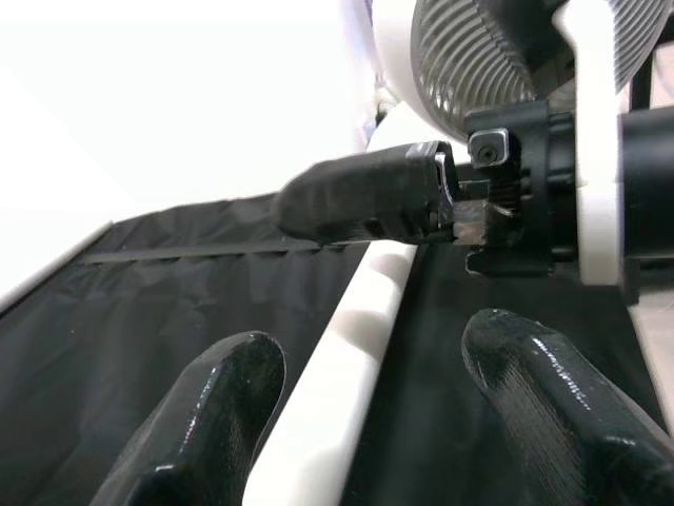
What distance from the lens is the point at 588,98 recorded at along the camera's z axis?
0.110 metres

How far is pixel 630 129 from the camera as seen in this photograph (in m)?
0.111

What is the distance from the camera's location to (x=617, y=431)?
58mm

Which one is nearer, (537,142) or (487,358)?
(487,358)

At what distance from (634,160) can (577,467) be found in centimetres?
8.1

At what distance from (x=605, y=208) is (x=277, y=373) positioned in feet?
0.290

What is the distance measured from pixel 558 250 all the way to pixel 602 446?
7.4cm

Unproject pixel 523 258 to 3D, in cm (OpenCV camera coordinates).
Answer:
(5.4, 0.2, 12.8)

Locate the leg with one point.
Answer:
(348,348)

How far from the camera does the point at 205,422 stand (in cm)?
6.5

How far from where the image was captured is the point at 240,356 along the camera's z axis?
83 mm

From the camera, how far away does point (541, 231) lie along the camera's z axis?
0.121m

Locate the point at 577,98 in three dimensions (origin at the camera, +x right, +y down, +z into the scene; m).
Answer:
(0.062, -0.041, 0.112)

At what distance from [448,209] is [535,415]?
0.229ft

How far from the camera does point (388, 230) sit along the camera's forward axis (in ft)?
0.460

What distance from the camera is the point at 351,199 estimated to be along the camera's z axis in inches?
5.63

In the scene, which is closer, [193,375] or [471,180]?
[193,375]

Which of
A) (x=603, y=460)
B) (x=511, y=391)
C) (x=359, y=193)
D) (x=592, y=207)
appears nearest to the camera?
(x=603, y=460)
